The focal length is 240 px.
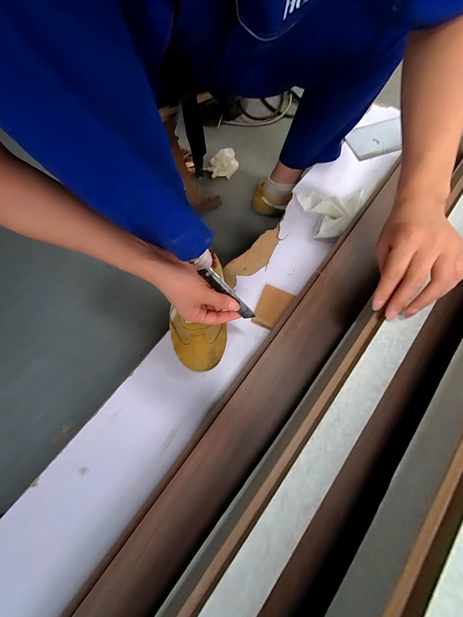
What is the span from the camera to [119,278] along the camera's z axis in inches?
26.04

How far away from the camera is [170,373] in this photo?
41.5cm

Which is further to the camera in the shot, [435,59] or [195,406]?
[195,406]

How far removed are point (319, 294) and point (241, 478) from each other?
28.5 cm

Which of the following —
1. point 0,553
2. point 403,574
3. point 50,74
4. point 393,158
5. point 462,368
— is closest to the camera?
point 403,574

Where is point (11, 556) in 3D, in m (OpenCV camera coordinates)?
(-0.305, 0.345, 0.326)

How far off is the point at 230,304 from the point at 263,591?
11.08 inches

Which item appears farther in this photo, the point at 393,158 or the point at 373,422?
the point at 393,158

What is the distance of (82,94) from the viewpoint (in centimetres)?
19.3

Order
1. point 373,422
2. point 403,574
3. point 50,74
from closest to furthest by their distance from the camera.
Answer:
point 403,574
point 50,74
point 373,422

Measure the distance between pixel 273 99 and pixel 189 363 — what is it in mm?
1005

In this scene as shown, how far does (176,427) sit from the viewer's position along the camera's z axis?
39.3 centimetres

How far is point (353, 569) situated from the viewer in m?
0.183

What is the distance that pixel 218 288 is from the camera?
327 millimetres

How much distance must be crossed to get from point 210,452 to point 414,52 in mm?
540

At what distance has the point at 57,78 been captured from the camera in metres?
0.181

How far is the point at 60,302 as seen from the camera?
0.676 metres

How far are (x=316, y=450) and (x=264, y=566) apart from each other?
0.351 ft

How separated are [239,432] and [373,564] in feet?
0.565

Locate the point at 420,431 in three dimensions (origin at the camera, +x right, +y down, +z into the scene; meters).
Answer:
(0.172, 0.111, 0.214)

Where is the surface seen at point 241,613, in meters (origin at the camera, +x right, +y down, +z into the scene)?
(0.009, 0.260, 0.201)

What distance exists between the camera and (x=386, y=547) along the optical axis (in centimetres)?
17.4

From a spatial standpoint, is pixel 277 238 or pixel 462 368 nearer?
pixel 462 368
